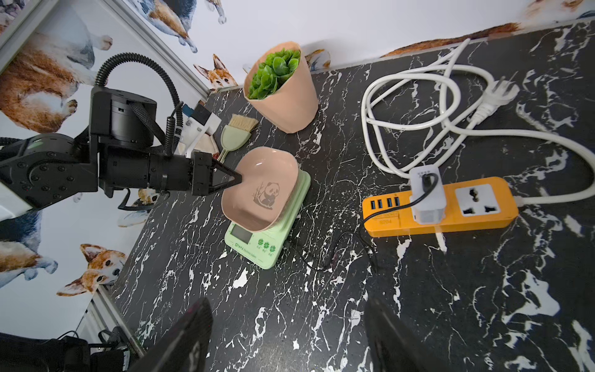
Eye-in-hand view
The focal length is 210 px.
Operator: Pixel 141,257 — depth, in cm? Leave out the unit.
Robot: 60.8
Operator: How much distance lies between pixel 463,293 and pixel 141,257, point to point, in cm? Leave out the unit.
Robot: 73.6
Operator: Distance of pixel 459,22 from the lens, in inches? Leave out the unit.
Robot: 14.4
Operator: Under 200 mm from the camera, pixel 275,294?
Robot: nope
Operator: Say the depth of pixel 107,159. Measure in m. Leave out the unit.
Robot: 0.265
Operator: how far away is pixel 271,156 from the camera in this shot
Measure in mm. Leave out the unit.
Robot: 396
